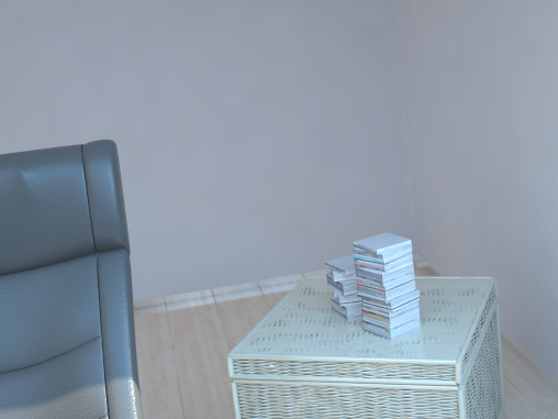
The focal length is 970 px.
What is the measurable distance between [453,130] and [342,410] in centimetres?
183

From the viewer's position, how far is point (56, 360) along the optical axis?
8.08 feet

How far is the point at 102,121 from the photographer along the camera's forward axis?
4.89m

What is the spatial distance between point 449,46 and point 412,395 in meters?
1.93

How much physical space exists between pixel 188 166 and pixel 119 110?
1.44ft

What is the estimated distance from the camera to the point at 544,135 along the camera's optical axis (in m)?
3.39

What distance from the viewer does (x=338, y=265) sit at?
3200 mm

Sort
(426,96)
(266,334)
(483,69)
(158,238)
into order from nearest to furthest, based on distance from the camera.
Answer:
(266,334) < (483,69) < (426,96) < (158,238)

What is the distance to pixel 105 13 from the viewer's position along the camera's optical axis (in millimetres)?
4784

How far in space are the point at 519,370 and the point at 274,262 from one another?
5.66 ft

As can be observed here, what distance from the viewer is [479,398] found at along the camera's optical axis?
10.2ft

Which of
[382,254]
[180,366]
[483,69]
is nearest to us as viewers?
[382,254]

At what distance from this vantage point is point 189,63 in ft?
16.1

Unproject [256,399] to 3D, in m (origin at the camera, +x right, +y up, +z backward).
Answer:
(-0.07, -0.59, -3.05)

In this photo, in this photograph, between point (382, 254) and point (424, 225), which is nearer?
point (382, 254)

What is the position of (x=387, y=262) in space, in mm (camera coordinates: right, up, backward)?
(328, -160, -2934)

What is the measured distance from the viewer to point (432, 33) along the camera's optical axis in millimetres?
4477

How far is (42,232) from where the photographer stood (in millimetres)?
2548

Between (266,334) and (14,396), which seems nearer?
(14,396)

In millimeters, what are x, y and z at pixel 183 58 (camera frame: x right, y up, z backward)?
(-467, 745, -4891)

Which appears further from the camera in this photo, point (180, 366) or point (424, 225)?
point (424, 225)

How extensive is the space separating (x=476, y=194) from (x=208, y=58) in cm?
156

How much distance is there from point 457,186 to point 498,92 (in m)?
0.77
